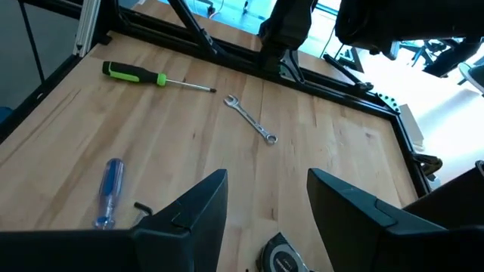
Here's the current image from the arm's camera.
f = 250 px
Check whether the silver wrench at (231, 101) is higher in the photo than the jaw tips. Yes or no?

Yes.

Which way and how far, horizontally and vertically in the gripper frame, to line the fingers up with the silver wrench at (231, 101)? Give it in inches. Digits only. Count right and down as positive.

-1.7, 2.2

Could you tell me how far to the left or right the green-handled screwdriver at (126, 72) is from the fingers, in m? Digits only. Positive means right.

-0.229

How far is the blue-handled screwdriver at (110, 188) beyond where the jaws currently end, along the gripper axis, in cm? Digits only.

17.8

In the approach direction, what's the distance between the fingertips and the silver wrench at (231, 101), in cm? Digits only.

40.8

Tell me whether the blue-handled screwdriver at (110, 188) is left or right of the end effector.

left

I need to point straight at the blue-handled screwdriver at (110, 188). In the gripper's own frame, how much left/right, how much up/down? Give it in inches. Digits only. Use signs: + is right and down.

-7.5, 4.7

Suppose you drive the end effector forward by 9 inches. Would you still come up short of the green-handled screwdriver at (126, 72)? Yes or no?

Yes.

